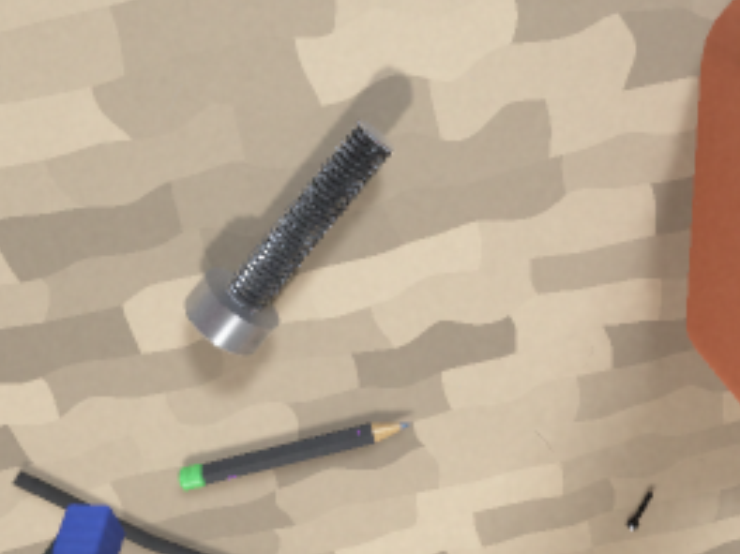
**Question:** What's the camera's distance to the pencil at (285,454) (millimeters)?
**Answer:** 331

**Question:** Say the depth of the point at (40,440). I need it in millimeters.
**Answer:** 331

**Question:** Camera distance of the bolt at (246,293) (millimeters)?
**Answer:** 286

